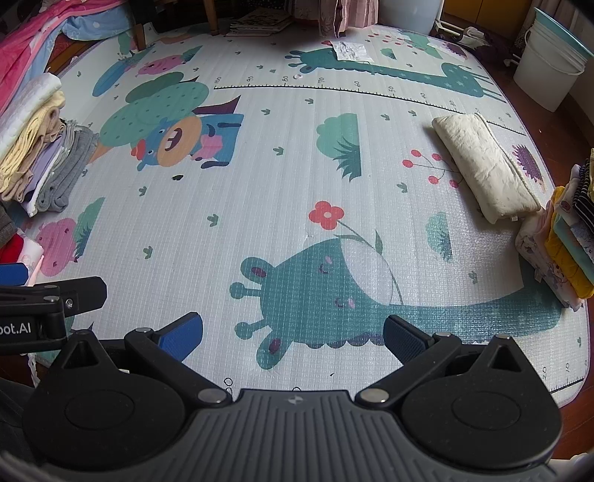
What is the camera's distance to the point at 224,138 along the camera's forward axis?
0.574 m

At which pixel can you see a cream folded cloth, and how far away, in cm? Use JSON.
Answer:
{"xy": [483, 167], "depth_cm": 47.4}

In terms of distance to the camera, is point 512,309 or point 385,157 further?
point 385,157

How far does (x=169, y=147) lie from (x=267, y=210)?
1.013 feet

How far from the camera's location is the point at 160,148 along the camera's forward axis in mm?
571

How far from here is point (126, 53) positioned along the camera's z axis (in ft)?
2.704

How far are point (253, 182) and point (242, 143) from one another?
0.120 metres

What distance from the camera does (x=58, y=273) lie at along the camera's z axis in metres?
0.447

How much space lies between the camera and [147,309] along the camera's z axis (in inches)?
16.49

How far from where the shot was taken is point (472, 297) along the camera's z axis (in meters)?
0.417

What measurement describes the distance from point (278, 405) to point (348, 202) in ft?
1.547

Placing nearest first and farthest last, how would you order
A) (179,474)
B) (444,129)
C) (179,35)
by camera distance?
(179,474) → (444,129) → (179,35)

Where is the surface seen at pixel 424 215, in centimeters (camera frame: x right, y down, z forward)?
(25.3, -7.1, 48.5)

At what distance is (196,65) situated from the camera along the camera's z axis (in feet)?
2.440

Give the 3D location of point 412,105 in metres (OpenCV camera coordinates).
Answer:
(0.329, -0.405, 0.629)

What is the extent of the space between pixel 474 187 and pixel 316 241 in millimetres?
369

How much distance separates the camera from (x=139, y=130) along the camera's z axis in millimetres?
609

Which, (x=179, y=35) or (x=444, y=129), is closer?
(x=444, y=129)
